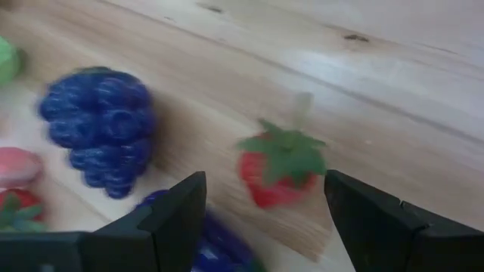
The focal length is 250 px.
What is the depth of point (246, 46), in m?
0.130
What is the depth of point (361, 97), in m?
0.113
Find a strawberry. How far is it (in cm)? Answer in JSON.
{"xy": [281, 166], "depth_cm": 11.2}
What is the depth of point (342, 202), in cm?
9.0
